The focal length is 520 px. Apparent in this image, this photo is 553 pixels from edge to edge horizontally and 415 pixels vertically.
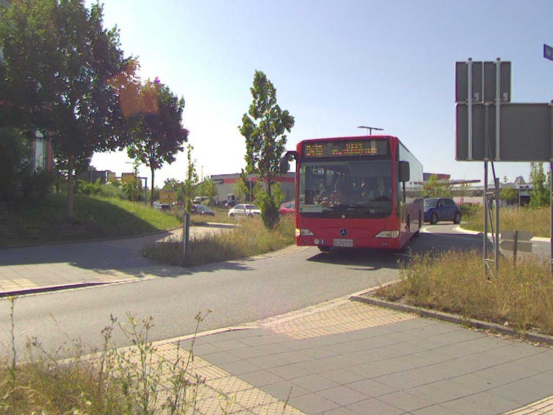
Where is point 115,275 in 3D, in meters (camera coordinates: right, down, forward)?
(-3.03, 1.24, 9.51)

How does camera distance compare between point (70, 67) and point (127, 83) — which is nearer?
point (70, 67)

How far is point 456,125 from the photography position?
28.2ft

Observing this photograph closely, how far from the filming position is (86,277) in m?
9.17

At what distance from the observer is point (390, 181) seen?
40.8ft

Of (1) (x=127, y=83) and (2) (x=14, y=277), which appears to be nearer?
(2) (x=14, y=277)

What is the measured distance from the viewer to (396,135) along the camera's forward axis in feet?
41.5

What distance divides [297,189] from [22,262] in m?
6.62

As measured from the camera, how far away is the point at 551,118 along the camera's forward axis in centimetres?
864

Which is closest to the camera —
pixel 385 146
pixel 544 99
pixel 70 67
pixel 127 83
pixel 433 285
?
pixel 433 285

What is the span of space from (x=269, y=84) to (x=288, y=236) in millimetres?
6223

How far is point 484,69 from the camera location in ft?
28.2

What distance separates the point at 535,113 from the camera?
862cm

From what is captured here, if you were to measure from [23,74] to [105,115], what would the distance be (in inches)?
149

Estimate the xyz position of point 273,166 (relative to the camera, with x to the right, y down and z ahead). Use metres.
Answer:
(-0.15, -1.54, 20.22)

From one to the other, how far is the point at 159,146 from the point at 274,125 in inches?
573

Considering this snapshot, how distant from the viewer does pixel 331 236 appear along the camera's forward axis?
1289 centimetres

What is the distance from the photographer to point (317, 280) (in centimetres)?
907

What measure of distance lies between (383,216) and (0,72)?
12341 mm

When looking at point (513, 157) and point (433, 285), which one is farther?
point (513, 157)

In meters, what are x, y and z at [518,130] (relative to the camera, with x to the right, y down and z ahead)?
(3.82, -1.19, 8.62)

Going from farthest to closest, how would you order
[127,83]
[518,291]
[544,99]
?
[127,83]
[544,99]
[518,291]

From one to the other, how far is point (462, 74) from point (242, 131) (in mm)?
12076
